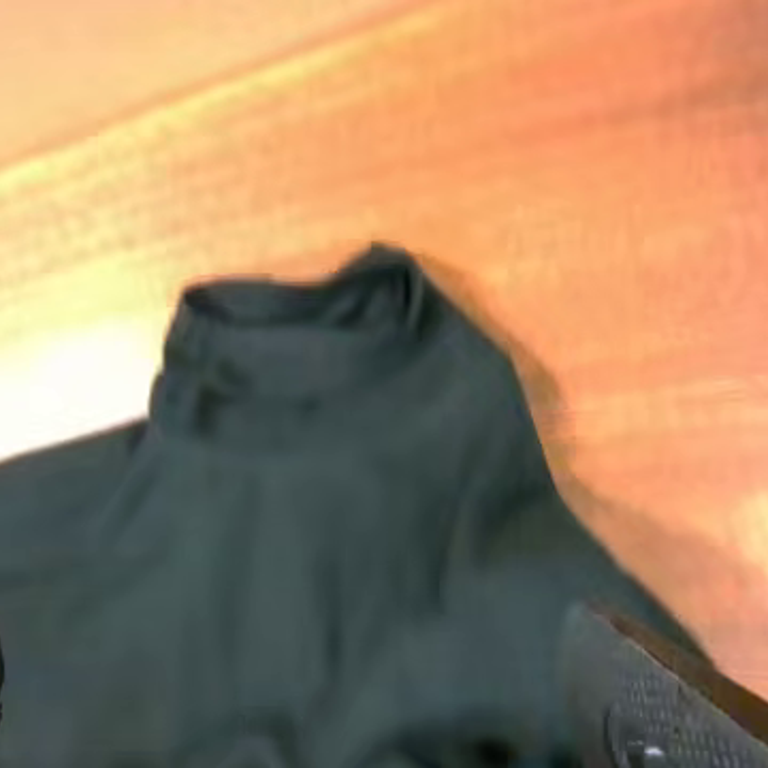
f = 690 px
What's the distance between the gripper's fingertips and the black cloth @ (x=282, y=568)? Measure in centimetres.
23.5cm
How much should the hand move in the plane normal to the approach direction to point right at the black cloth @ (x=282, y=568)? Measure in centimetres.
left by 0.8cm and down by 14.3cm
